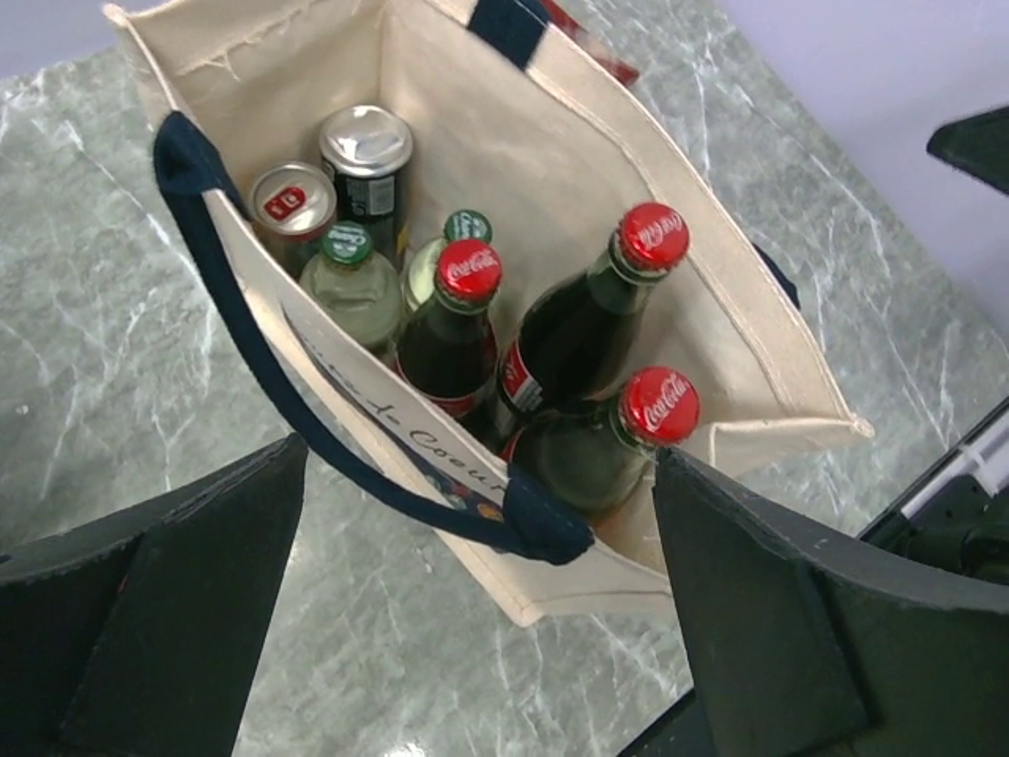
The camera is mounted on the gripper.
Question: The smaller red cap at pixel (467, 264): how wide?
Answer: around 2.6 cm

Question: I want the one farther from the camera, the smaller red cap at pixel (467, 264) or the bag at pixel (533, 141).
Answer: the bag

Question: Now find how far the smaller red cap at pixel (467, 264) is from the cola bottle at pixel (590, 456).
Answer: around 9.6 cm

